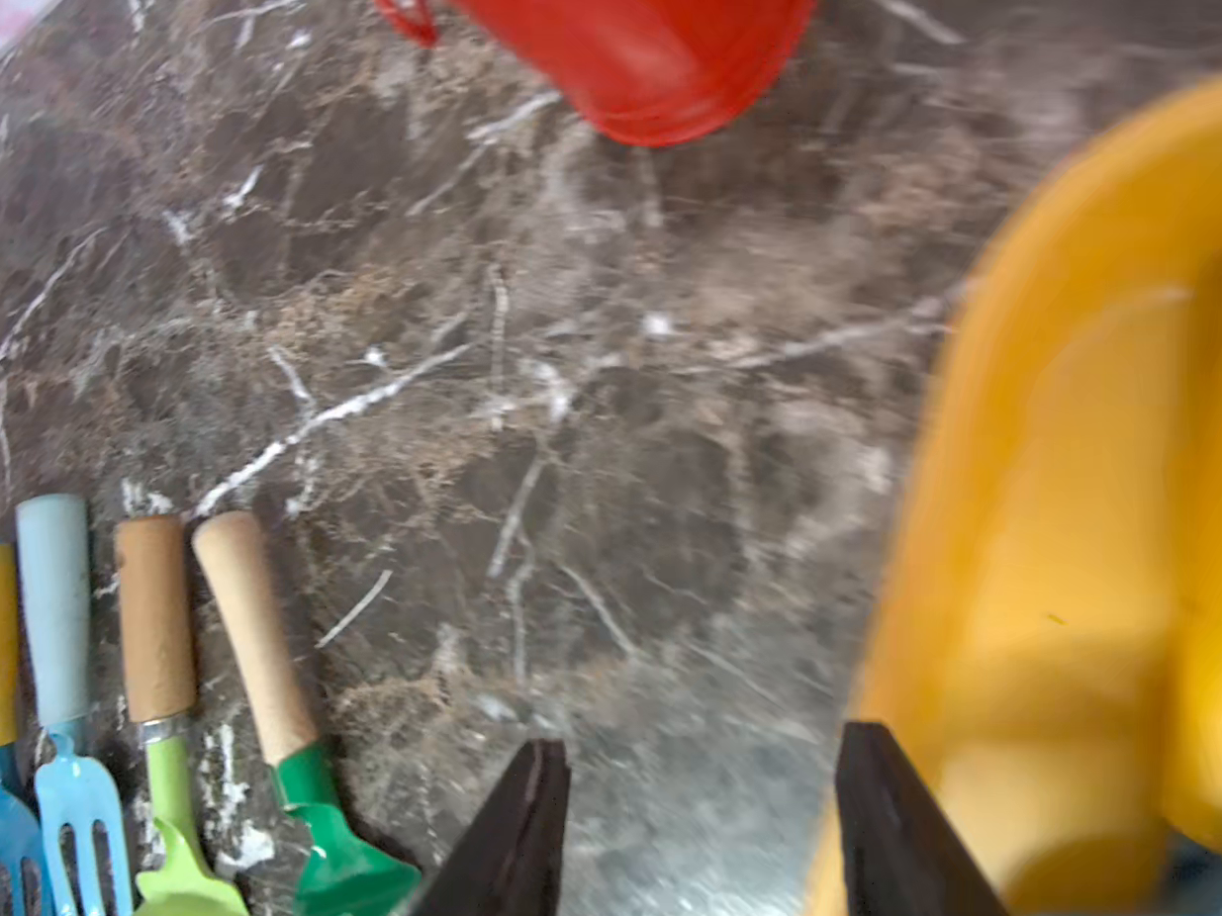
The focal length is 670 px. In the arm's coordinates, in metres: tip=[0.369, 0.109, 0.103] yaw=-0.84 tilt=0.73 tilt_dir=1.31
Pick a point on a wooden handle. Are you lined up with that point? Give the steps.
Wooden handle: pixel (232, 556)
Going straight down, the gripper lands at: (855, 652)
Error right in the picture ≈ -0.230 m
Error up in the picture ≈ 0.015 m
Picture right, in the arm's axes = (cos(yaw), sin(yaw)) = (cos(-0.84), sin(-0.84)) = (0.667, -0.745)
Picture up, in the arm's axes = (-sin(yaw), cos(yaw)) = (0.745, 0.667)
Move = error right × picture right + error up × picture up = -0.230 × (0.667, -0.745) + 0.015 × (0.745, 0.667) = (-0.142, 0.181) m
Target = tip + move = (0.369, 0.109) + (-0.142, 0.181) = (0.227, 0.290) m
Length of the move = √((-0.142)² + 0.181²) = 0.230 m
Lined up (within 0.02 m)? 0.230 ≥ 0.02, so no
